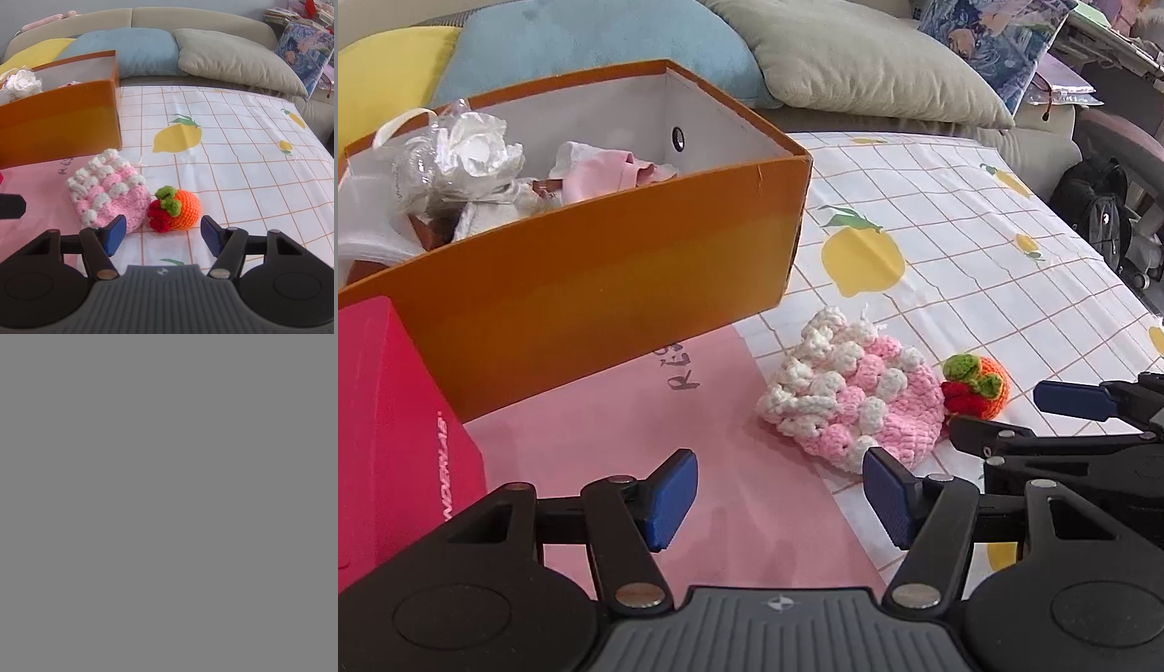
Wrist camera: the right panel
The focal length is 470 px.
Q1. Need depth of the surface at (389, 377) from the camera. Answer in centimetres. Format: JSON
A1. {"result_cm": 12.7}

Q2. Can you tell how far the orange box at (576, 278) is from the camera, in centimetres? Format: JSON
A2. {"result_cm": 21.1}

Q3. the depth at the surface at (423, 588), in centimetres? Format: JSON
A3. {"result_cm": 5.2}

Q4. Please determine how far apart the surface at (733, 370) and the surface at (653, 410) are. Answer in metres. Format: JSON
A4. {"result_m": 0.053}

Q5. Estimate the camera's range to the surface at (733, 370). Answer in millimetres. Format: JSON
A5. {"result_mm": 278}

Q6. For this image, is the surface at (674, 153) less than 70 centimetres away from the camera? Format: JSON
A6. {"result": true}

